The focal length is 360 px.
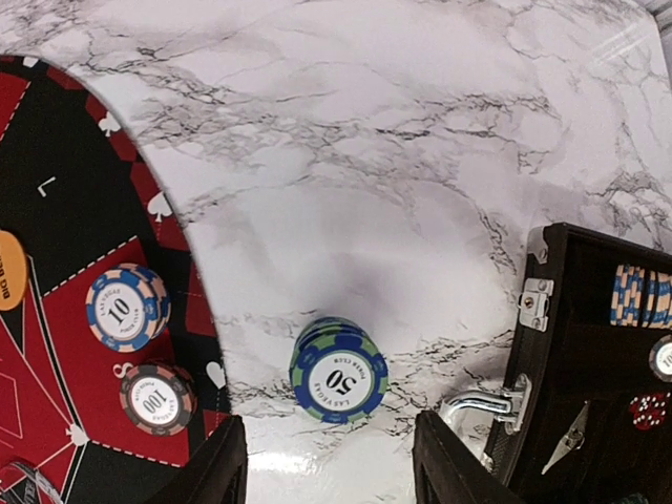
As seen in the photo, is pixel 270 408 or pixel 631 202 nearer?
pixel 270 408

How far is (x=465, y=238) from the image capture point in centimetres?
19.0

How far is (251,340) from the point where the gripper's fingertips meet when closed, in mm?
95

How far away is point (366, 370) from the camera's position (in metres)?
0.144

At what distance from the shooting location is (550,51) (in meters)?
0.198

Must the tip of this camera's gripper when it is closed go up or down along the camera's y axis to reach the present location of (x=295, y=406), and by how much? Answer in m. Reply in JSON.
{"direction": "down", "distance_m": 0.033}

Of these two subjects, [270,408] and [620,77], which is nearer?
[270,408]

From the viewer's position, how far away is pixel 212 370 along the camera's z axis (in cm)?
17.5

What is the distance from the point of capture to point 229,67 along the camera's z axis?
0.178 metres

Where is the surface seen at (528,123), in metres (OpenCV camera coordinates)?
(0.127, -0.079, 0.195)

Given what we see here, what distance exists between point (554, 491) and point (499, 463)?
0.301ft

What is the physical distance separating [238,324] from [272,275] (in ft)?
0.102

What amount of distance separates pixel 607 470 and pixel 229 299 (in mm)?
311

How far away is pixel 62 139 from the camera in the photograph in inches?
6.56

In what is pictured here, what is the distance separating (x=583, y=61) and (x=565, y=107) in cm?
5.5

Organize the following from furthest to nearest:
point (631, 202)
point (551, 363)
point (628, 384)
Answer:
1. point (631, 202)
2. point (628, 384)
3. point (551, 363)

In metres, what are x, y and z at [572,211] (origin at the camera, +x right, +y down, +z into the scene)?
(0.160, -0.025, 0.198)

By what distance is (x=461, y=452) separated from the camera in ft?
0.228

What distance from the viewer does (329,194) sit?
7.22 inches

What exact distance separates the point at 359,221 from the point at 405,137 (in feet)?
0.175

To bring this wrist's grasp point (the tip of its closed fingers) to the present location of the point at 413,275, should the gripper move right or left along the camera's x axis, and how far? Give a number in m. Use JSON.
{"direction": "right", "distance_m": 0.044}

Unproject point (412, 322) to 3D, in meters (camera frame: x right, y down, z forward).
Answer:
(0.045, 0.039, 0.187)

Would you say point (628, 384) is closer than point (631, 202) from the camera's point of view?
Yes

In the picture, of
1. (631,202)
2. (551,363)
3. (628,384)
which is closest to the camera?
(551,363)

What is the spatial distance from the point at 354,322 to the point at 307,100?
12.0 centimetres

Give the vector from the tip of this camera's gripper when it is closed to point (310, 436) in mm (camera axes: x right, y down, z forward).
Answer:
(-11, 51, 89)

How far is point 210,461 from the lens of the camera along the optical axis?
6.8 cm
